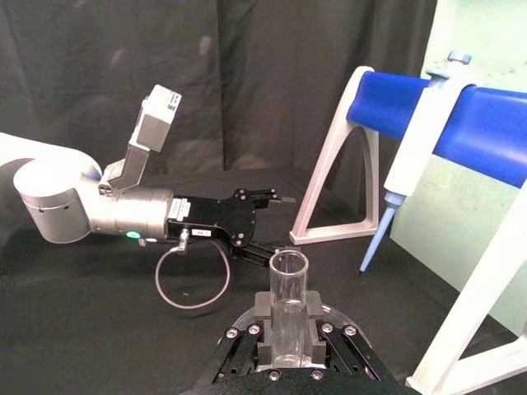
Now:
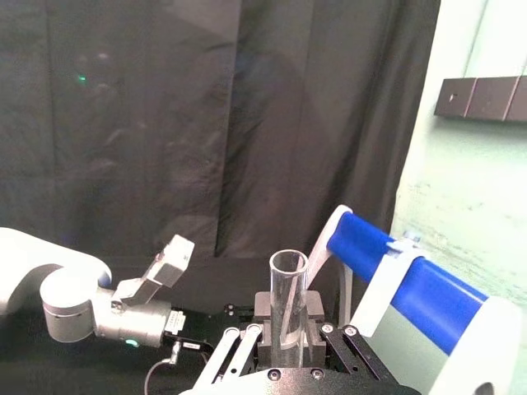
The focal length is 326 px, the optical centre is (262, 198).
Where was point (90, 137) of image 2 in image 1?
[59, 41]
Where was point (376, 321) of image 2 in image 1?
[417, 174]
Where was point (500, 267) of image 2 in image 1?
out of view
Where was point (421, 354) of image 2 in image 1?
[453, 246]
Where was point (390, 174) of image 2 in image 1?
[411, 52]
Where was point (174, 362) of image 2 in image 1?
[183, 249]
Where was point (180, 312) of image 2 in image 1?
[184, 199]
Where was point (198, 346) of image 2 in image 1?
[209, 233]
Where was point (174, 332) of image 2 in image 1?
[180, 219]
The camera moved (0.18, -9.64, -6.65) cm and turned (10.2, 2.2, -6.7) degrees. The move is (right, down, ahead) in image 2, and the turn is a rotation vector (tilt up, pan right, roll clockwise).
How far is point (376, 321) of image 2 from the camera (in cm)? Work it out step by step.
Same point in image 1: (417, 174)
Lens distortion: small
With the camera's turn undone = (417, 174) rotated by (-10.2, -2.2, 6.7) degrees = (401, 249)
Shift in y = 249 − 321 = -72 px
Pixels from centre = 249 − 198 = 51 px
Depth = (focal length × move down − pixels from centre × move ahead) ÷ shift = (326 × (-9.64) − 51 × (-6.65)) ÷ (-72) = (-3142.64 − (-339.15)) ÷ (-72) = -2803.49 ÷ (-72) = 38.9 cm
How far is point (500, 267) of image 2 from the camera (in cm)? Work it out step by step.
Same point in image 1: out of view, so can't triangulate
Estimated depth ≈ 65.6 cm
